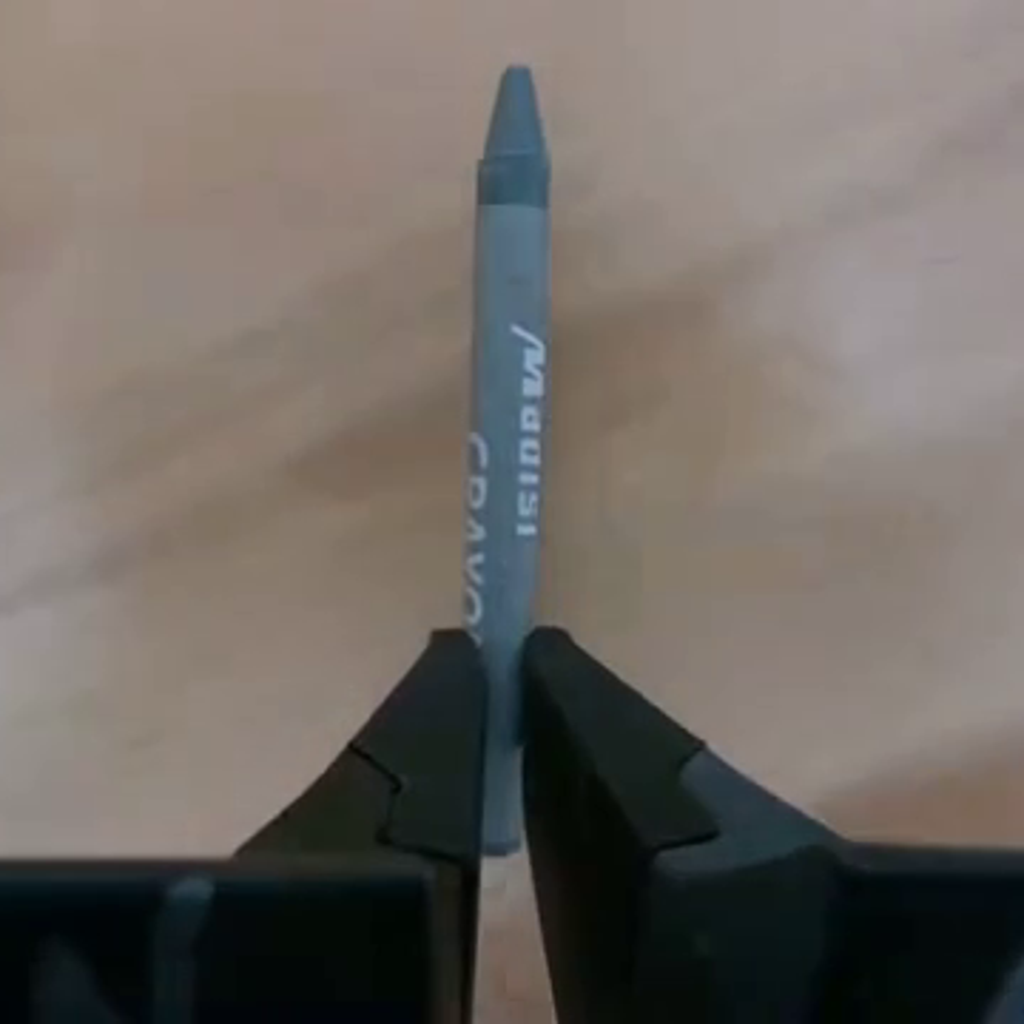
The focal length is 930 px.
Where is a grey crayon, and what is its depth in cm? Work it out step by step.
Pixel: (504, 368)
Edge pixels: (488, 855), (523, 70)
Size in the image = √((523 − 488)² + (855 − 70)²) = 786 px
Physical size ≈ 8.3 cm
Distance = focal length × physical size / size in the image = 930 × 8.3 / 786 = 9.8 cm
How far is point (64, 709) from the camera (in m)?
0.12
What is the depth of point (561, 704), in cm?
8.3
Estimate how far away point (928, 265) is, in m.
0.11
